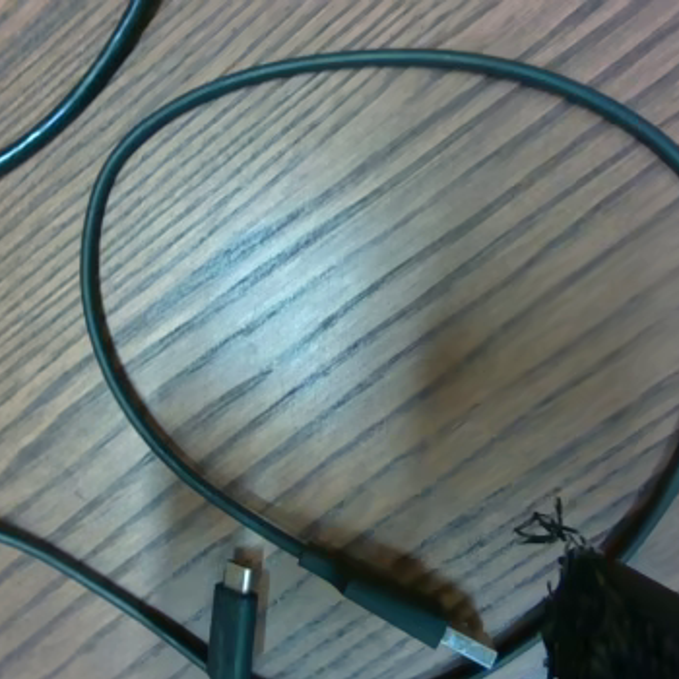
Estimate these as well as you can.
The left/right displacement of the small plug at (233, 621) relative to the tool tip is 0.7 cm to the left.
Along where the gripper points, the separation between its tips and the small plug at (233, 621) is 3.9 cm.
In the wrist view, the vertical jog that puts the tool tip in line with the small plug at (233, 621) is 5.3 cm down.
